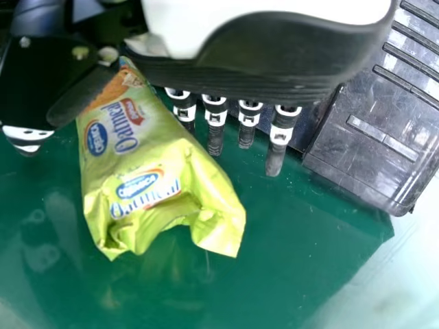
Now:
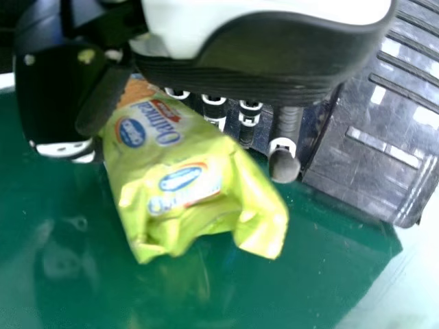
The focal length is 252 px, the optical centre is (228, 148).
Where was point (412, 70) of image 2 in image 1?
[417, 65]
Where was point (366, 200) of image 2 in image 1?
[362, 187]
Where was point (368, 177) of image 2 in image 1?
[365, 165]
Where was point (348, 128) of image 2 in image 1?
[349, 117]
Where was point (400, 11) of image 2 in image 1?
[410, 4]
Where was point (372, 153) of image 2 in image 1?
[370, 142]
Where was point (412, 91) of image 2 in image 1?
[415, 85]
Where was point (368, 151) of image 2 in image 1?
[366, 140]
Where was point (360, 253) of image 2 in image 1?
[351, 237]
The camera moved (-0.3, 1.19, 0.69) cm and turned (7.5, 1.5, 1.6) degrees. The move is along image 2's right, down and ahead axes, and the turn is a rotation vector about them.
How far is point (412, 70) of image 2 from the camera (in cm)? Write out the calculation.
In image 1: (417, 65)
Lens distortion: too large to triangulate
Depth by eye ≈ 14.4 cm
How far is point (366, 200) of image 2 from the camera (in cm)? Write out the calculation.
In image 1: (362, 187)
Lens distortion: too large to triangulate
Depth by eye ≈ 18.0 cm
